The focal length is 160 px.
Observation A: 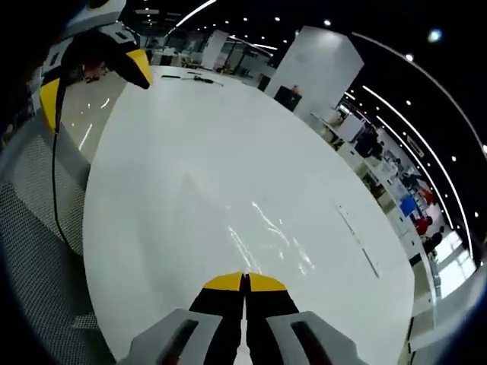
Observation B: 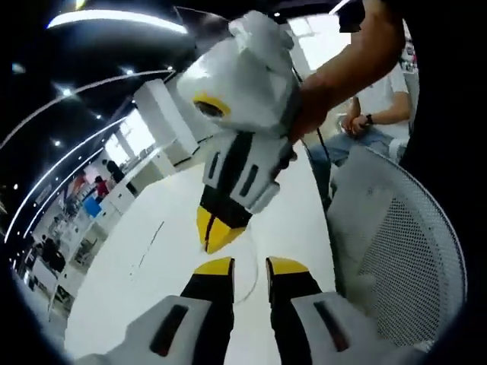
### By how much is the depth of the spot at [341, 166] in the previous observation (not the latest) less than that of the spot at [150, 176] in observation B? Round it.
213 centimeters

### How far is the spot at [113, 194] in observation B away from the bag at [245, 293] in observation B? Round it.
about 243 centimeters

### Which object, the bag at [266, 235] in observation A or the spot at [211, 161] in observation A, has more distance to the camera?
the spot at [211, 161] in observation A

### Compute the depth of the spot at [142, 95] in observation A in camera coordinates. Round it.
about 42 centimeters

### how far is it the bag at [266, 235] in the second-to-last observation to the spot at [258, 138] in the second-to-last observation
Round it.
about 35 centimeters

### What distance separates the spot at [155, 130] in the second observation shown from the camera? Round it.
about 379 centimeters

